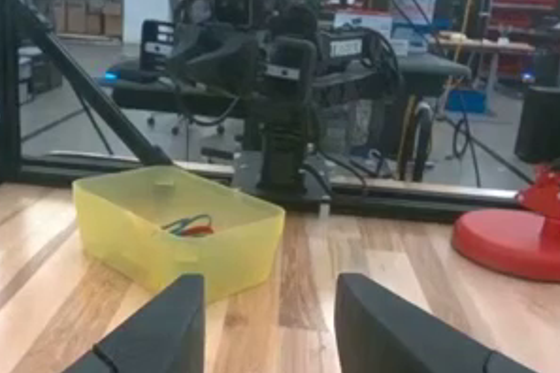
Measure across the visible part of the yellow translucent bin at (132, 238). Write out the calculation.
Actual span ≈ 19.2 cm
Opposite edges: (76, 204), (272, 258)
Span in pixels = √((272 − 76)² + (258 − 204)²) = 203 px
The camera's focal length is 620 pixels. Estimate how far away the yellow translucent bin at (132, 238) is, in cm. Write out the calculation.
Distance from the camera = focal length × actual span ÷ span in pixels = 620 × 19.2 ÷ 203 = 58.6 cm
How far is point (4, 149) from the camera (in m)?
0.79
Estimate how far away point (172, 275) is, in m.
0.51
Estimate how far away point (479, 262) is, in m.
0.64
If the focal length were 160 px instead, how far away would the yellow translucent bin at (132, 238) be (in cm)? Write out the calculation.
Distance from the camera = focal length × actual span ÷ span in pixels = 160 × 19.2 ÷ 203 = 15.1 cm
